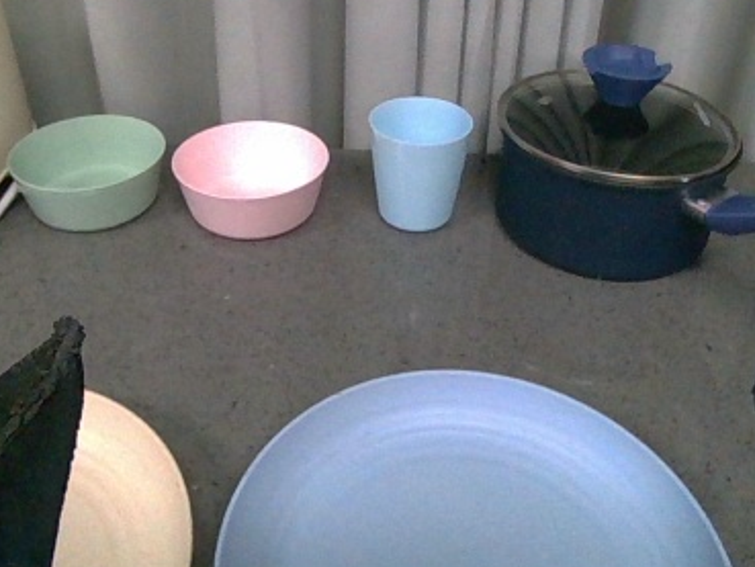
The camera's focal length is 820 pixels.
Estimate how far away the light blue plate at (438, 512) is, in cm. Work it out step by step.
Actual size: about 22.1 cm
Edge pixels: (226, 513), (704, 513)
Size in pixels = 704 - 226 = 478 px
Distance from the camera = focal length * actual size / size in pixels = 820 * 22.1 / 478 = 37.9 cm
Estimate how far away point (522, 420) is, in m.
0.439
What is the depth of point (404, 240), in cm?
61.1
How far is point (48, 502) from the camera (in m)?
0.089
